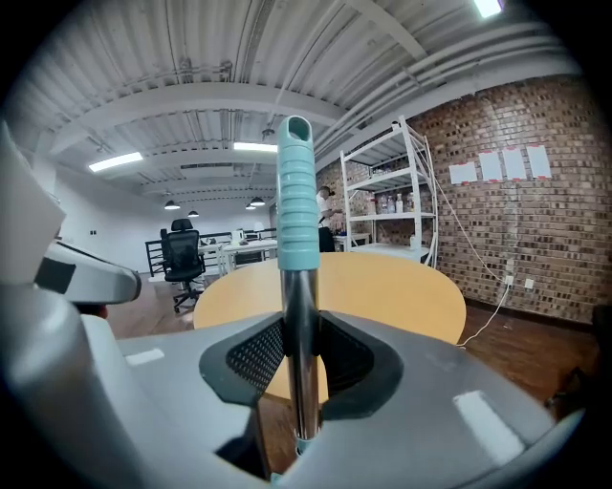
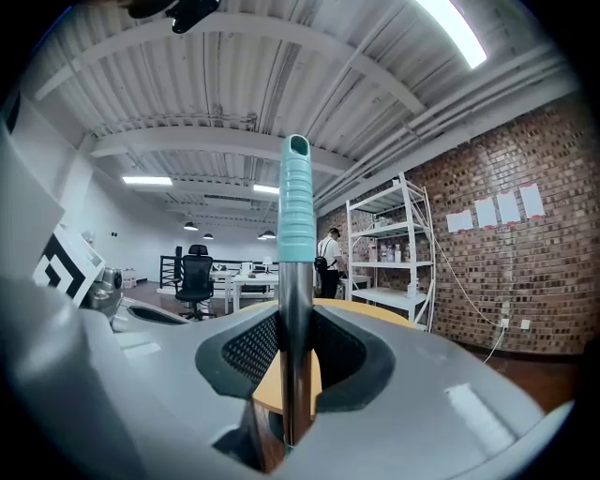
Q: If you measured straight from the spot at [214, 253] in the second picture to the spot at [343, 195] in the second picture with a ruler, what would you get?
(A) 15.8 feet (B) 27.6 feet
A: A
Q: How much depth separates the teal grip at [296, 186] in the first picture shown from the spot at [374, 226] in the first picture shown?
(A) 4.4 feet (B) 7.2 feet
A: B
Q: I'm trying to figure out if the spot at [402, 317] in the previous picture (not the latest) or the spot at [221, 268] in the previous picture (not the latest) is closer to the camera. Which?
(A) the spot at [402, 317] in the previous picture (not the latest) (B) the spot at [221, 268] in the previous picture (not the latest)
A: A
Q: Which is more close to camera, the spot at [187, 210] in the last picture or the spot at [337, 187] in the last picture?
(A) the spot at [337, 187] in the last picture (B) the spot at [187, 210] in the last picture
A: A
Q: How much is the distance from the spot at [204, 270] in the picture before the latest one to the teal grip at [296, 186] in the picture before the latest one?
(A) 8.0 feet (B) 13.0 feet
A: A
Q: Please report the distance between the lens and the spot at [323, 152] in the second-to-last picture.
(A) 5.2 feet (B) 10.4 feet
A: B
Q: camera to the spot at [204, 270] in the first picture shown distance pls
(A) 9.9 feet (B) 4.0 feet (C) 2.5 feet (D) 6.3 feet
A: D
